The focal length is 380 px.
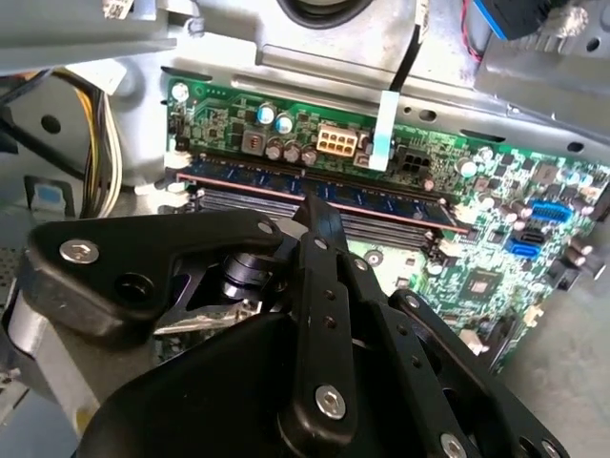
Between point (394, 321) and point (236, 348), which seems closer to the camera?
point (236, 348)

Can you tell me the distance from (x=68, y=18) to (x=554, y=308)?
0.283 m

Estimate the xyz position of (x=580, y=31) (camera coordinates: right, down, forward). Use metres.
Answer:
(0.087, -0.062, 0.117)

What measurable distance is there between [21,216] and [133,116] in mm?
92

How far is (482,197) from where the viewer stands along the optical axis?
0.204m

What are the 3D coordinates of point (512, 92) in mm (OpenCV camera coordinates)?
(87, -57, 156)

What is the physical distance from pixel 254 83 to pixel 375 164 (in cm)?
7.3

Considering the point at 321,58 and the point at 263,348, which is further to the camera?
the point at 321,58

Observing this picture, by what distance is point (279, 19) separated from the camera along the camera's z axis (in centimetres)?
18.0

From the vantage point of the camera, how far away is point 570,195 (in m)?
0.204

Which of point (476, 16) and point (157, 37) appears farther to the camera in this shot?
point (476, 16)

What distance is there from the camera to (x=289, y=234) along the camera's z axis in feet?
0.416

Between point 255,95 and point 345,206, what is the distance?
70 mm

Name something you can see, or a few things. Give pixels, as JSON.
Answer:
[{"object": "ram", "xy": [324, 191]}]

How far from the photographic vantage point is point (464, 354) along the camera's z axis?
102 mm

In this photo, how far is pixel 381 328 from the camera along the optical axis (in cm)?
8.9

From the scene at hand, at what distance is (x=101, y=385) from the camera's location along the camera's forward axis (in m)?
0.060

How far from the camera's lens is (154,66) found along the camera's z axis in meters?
0.187
